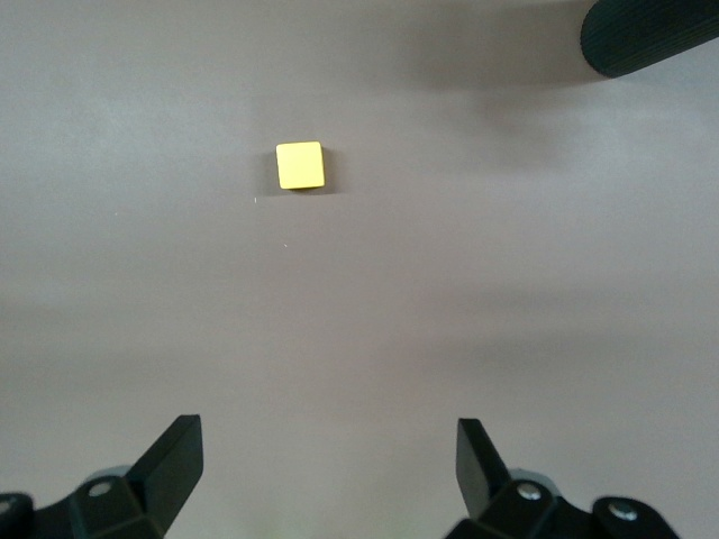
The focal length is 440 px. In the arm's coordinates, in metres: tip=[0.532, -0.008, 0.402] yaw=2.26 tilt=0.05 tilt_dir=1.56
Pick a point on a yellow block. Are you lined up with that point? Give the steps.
Yellow block: at (300, 167)
Going straight down, the gripper lands at: (338, 271)
Offset right in the picture ≈ -0.040 m
Offset up in the picture ≈ 0.126 m
Picture right, in the arm's axes = (cos(yaw), sin(yaw)) = (cos(2.26), sin(2.26)) = (-0.636, 0.772)
Picture up, in the arm's axes = (-sin(yaw), cos(yaw)) = (-0.772, -0.636)
Move = offset right * picture right + offset up * picture up = -0.040 * (-0.636, 0.772) + 0.126 * (-0.772, -0.636) = (-0.072, -0.111) m
Goal = tip + move = (0.532, -0.008) + (-0.072, -0.111) = (0.460, -0.119) m
Distance to move = sqrt((-0.072)^2 + (-0.111)^2) = 0.132 m
Lined up (within 0.02 m)? 0.132 >= 0.02, so no
